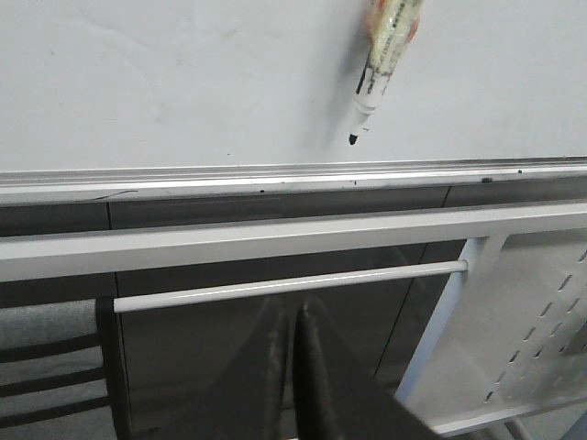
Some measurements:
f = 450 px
Determine if the end effector, advanced 280mm along its pointing direction, would still be short of the whiteboard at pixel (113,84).
Answer: No
Is it a move to the right to line the TCP up with the marker?
Answer: Yes
to point at the whiteboard how must the gripper move in left right and up down
(in mm)
Answer: In the plane perpendicular to the gripper's axis, the tool must move to align with the whiteboard by 86mm left and 47mm up.
